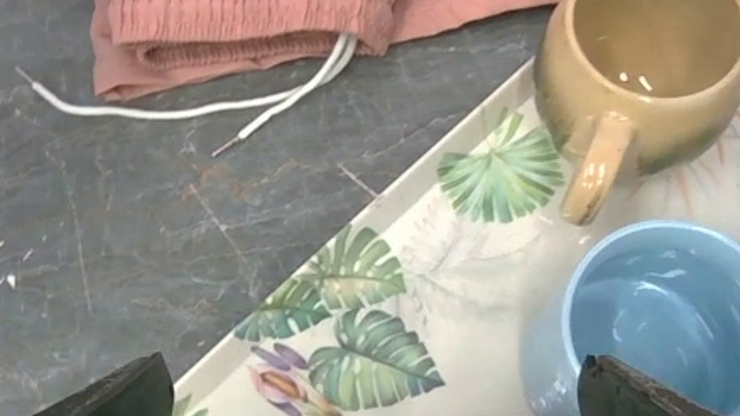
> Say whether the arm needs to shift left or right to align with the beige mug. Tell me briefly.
Looks like right.
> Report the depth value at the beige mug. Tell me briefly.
Close to 39.6 centimetres.
